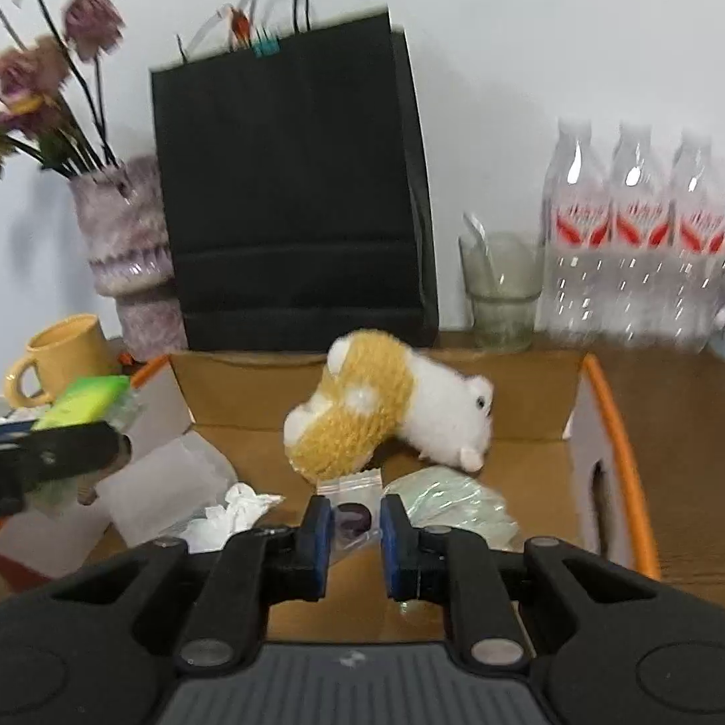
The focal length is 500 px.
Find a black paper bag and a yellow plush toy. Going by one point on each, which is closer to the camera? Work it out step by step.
Black paper bag: pixel (292, 155), depth ≈ 39.9 cm
Yellow plush toy: pixel (377, 389), depth ≈ 29.4 cm
Compare the depths: 29.4 < 39.9
Closer: yellow plush toy
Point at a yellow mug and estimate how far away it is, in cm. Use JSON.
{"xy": [71, 350], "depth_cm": 47.7}
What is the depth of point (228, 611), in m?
0.065
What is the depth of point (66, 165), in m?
0.458
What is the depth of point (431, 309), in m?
0.472
